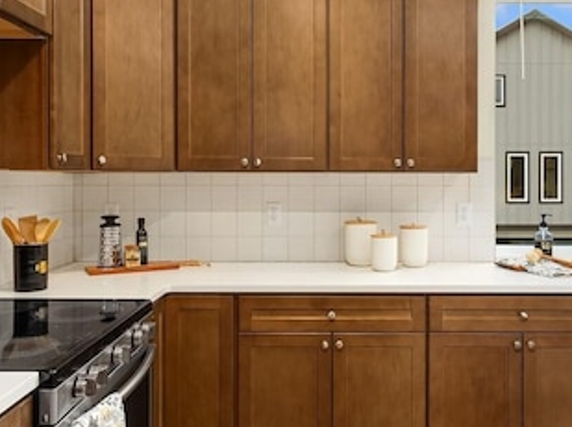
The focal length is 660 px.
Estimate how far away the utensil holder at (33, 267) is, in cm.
242.2
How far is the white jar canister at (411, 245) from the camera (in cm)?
303.7
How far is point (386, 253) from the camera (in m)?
2.914
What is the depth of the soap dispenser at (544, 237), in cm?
324.6
